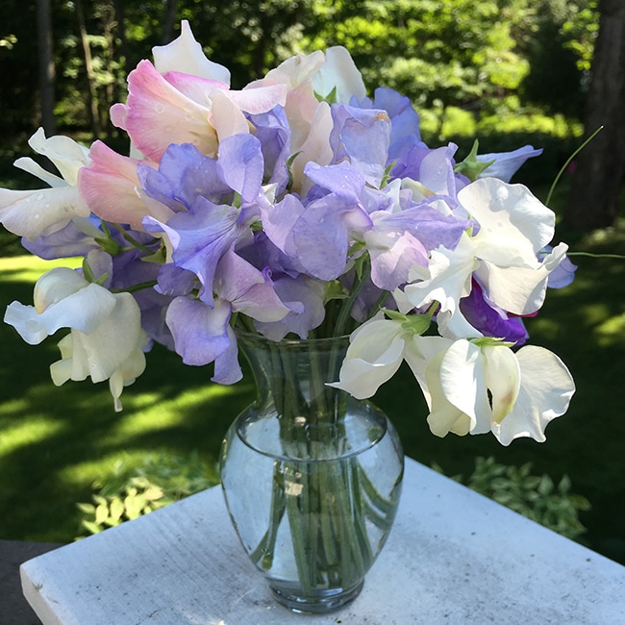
Let me know the depth of the pink sweet pea flower at (x=186, y=111). Answer: approx. 0.534 m
The clear glass vase at (x=310, y=475) less wide than 0.043 m? Answer: no
How long is it, the clear glass vase at (x=310, y=475)? Answer: approx. 0.151 m
How long is the pink sweet pea flower at (x=186, y=111) in reality? Answer: approx. 0.080 m
how long is the vase rim at (x=290, y=339) actually, not in the image Answer: approx. 0.058 m
